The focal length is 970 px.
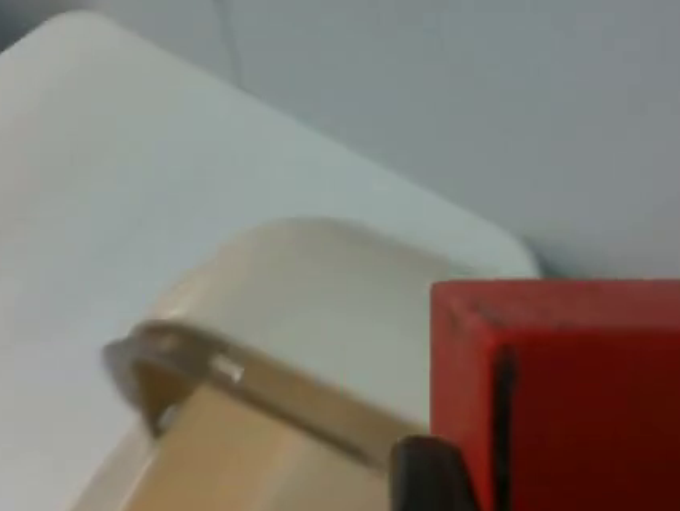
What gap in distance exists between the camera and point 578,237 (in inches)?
26.25

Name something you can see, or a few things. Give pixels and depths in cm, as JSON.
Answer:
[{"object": "red block", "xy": [631, 425], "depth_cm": 10.4}]

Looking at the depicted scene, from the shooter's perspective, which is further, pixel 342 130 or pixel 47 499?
pixel 342 130

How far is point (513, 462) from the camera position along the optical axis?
0.340 ft

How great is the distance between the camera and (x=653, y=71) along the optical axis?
52.9 cm

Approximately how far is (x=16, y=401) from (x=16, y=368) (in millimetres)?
26

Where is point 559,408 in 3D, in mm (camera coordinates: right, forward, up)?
(23, 104, -16)

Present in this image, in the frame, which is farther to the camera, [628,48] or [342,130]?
[342,130]

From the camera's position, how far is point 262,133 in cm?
76.2

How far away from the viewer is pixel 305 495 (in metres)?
0.558

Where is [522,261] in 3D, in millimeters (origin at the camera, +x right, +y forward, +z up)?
(124, 668, -4)

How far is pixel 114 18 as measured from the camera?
869 mm

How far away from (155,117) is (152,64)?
2.63 inches

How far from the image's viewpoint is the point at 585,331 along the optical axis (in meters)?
0.106

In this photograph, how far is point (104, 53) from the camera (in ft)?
2.752

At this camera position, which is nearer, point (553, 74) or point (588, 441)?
point (588, 441)

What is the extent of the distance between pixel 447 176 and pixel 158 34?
301 mm
